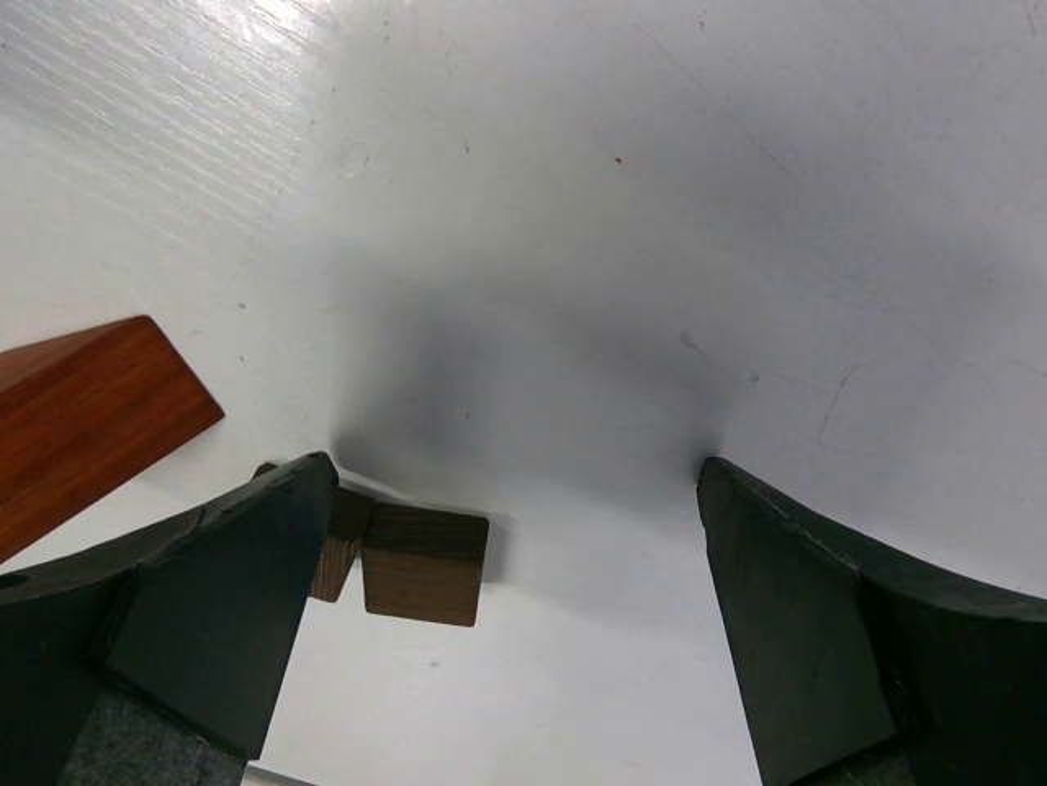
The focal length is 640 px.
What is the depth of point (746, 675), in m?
0.115
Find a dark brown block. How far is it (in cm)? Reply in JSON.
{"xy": [422, 555], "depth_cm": 15.7}
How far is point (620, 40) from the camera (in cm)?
9.5
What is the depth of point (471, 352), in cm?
13.3
